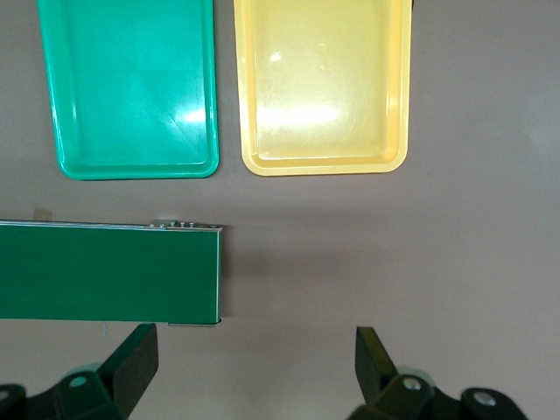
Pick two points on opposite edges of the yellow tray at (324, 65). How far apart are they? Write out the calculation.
Physical size ≈ 26.4 cm
Opposite edges: (239, 87), (408, 87)
Apparent size = 408 - 239 = 169 px
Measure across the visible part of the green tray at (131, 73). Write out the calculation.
Physical size ≈ 24.8 cm
Opposite edges: (49, 90), (214, 86)
Apparent size = √((214 - 49)² + (90 - 86)²) = 165 px
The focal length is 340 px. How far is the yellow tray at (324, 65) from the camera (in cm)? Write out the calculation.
Depth = focal length × physical size / apparent size = 340 × 26.4 / 169 = 53.1 cm
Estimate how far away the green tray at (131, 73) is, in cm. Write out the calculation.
Depth = focal length × physical size / apparent size = 340 × 24.8 / 165 = 51.1 cm
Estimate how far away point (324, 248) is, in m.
0.588
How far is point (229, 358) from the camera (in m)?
0.618
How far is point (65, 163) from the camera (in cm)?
53.0
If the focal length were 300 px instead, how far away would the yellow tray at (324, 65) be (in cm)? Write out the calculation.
Depth = focal length × physical size / apparent size = 300 × 26.4 / 169 = 46.9 cm
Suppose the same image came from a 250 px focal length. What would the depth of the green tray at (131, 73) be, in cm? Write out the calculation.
Depth = focal length × physical size / apparent size = 250 × 24.8 / 165 = 37.6 cm
